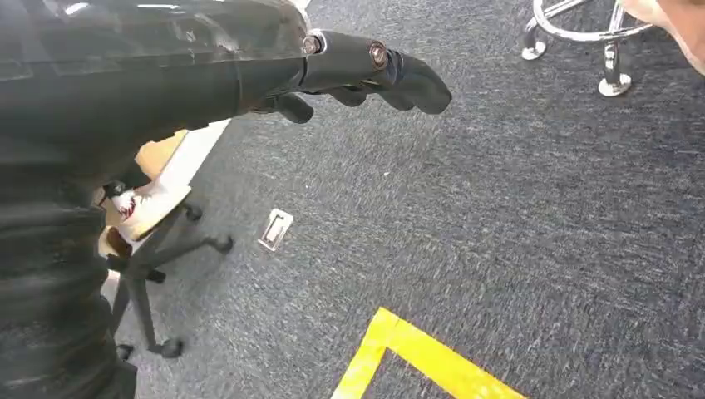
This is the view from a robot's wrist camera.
How distant is point 277,197 from point 599,327 (m)? Number only.
=> 0.799
Which one is more distant from the lens: point 387,150 or point 604,113?
=> point 387,150
So how far away from us is point 484,151 in this picture (m)? Number only.
=> 0.667
Please determine how far apart point 604,113 and point 426,294 are. (in m) Number only.
=> 0.415
How far does point 599,327 lie from the point of view of this shot (m)? Number only.
=> 0.454
How far away does point 277,197 sit from the point where this was shot (m)? Number only.
=> 1.016
